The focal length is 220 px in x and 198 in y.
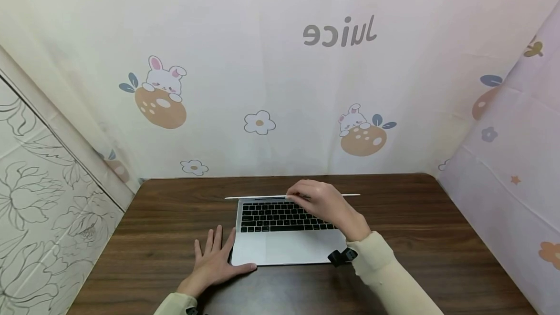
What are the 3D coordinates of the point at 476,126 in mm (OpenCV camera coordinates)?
(506, -90, 576)

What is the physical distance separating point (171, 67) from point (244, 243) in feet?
1.62

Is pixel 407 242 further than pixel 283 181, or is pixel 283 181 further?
pixel 283 181

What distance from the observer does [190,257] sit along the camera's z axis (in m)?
0.57

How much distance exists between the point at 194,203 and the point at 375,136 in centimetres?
59.3

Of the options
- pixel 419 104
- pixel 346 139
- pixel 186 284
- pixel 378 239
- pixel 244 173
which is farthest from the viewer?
pixel 244 173

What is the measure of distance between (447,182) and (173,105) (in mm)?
841

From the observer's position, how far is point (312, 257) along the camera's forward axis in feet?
1.81

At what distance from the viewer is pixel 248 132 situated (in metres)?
0.63

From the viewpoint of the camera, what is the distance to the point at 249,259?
0.55 meters

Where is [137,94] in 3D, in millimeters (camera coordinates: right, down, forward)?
(-345, -170, 532)

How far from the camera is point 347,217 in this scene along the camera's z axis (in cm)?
41.9

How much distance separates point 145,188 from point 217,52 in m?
0.56

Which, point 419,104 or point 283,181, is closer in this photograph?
point 419,104

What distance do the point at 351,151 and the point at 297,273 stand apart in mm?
411

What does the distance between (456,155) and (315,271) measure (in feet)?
1.81

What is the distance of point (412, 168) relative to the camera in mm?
760

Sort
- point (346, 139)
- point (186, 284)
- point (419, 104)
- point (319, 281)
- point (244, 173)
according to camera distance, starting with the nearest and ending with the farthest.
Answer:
1. point (186, 284)
2. point (319, 281)
3. point (419, 104)
4. point (346, 139)
5. point (244, 173)

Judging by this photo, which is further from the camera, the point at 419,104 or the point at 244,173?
the point at 244,173

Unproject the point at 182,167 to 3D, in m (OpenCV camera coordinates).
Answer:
(-0.323, 0.037, 0.732)

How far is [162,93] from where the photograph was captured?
0.52 metres

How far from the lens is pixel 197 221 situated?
0.64m

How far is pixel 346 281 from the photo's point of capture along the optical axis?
519 mm
